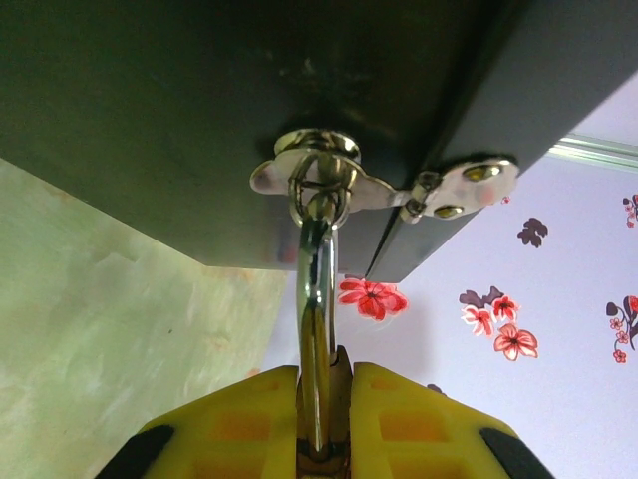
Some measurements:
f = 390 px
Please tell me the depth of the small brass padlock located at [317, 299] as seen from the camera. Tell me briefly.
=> Roughly 6.5 centimetres from the viewpoint.
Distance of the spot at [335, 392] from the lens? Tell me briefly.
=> I'd say 7.6 centimetres.
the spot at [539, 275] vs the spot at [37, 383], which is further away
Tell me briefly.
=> I think the spot at [539, 275].
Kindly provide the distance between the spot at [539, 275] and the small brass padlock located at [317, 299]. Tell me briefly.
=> I get 70.9 centimetres.
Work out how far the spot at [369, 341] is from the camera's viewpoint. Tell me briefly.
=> 62.9 centimetres.
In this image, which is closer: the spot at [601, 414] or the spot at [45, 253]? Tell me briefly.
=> The spot at [45, 253], by the look of it.
